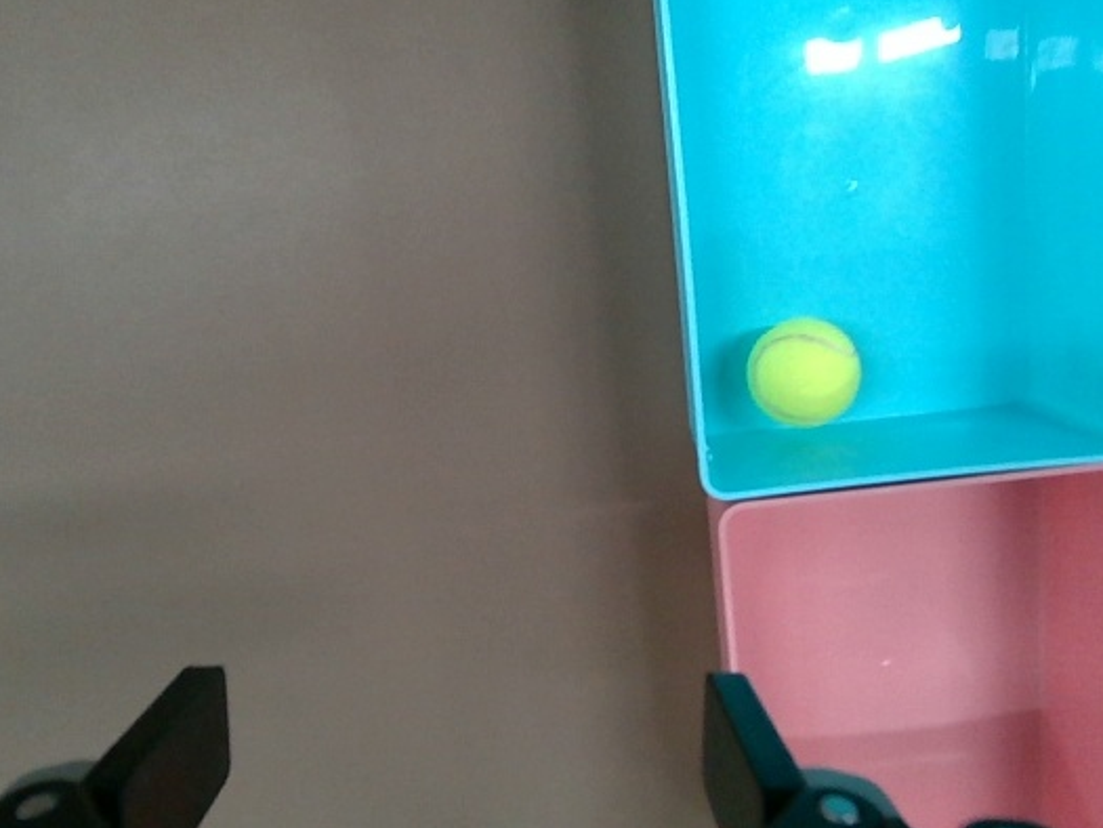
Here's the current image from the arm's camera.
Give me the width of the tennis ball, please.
0.063 metres.
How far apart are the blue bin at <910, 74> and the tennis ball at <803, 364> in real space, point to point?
0.195 metres.
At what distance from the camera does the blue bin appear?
0.494 metres.
